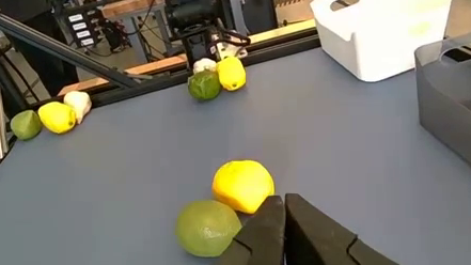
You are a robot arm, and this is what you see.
Question: State the distance between the gripper fingertips and the white basket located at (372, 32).
A) 42.5 cm
B) 64.7 cm
C) 98.4 cm
Answer: A) 42.5 cm

Question: Sideways move to line up with the green lime located at (208, 223), please.
A) 4.1 cm left
B) 4.1 cm right
Answer: A) 4.1 cm left

Question: Give the depth of the green lime located at (208, 223) relative to the camera.
A) 224.6 cm
B) 29.1 cm
C) 113.6 cm
D) 57.4 cm
Answer: B) 29.1 cm

